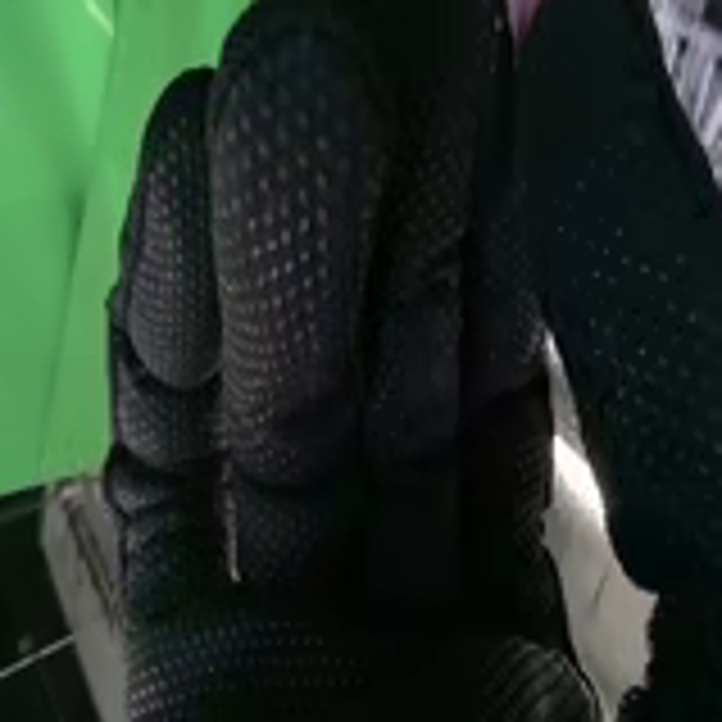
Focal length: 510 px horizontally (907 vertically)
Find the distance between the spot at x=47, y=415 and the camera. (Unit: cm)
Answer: It's roughly 117.3 cm from the lens.
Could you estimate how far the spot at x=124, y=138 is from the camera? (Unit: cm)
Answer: I'd estimate 111.3 cm.
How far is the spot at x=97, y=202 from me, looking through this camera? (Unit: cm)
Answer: Roughly 110.6 cm.
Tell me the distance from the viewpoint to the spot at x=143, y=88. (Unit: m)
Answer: 1.115 m, roughly.
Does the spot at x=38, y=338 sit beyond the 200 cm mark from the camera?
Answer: nope
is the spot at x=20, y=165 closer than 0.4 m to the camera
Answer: nope
